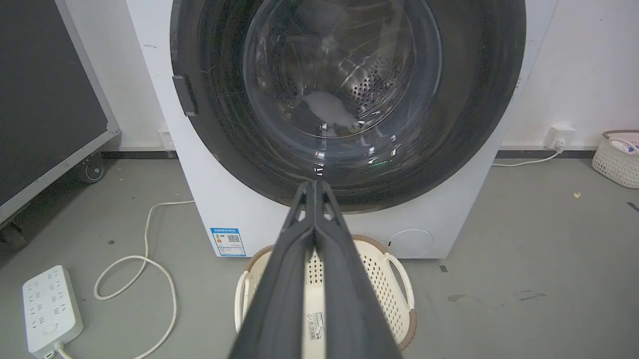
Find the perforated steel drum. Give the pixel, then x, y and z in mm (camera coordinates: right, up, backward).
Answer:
(379, 84), at (109, 160, -429)

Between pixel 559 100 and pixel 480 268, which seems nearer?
pixel 480 268

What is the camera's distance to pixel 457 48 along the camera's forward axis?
328mm

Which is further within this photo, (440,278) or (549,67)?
(549,67)

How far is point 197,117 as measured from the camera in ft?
1.295

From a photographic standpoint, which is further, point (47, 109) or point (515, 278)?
point (47, 109)

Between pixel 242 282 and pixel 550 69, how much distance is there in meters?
1.242

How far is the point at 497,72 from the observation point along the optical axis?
32.4 cm

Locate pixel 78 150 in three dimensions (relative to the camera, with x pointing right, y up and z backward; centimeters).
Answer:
(-89.4, 9.0, -87.4)

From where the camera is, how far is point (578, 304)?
548 millimetres

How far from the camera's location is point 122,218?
831 millimetres

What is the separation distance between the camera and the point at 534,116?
962 millimetres

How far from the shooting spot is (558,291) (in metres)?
0.582

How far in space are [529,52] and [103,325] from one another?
1.002 metres

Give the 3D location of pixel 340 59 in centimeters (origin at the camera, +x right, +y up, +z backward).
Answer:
(3.9, 19.4, -40.6)

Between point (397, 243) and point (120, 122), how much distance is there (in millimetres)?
1226

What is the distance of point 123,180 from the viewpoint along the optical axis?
1.020m

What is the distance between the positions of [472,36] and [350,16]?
6.74 inches
